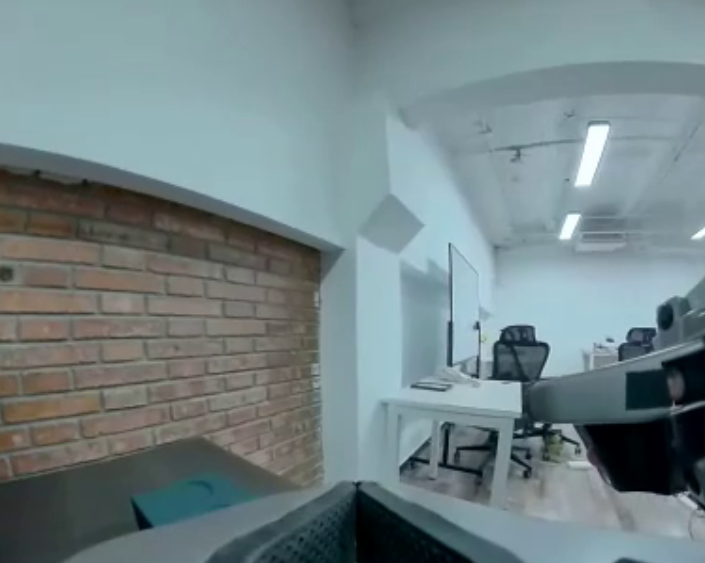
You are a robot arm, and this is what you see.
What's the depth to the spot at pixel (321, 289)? It's about 1.275 m away.
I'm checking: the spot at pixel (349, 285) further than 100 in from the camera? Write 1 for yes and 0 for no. 0
